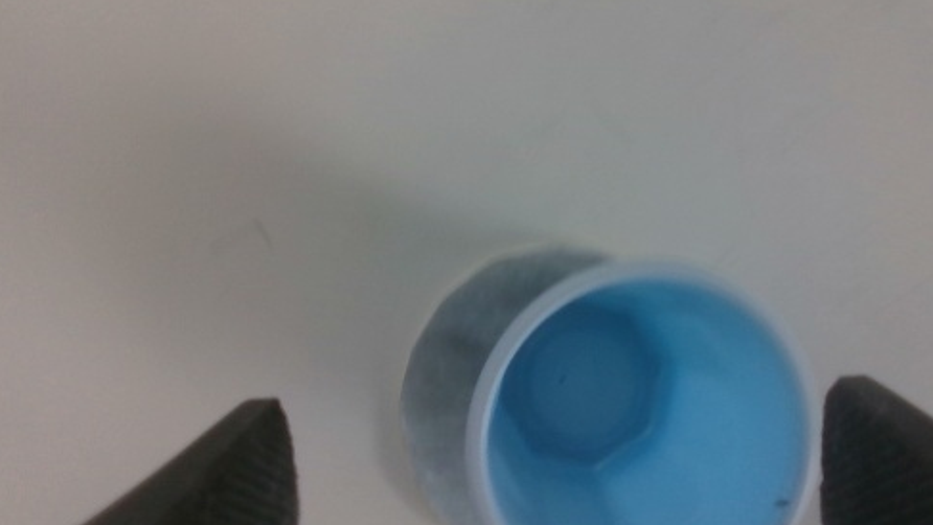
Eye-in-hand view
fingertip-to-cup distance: 135 mm
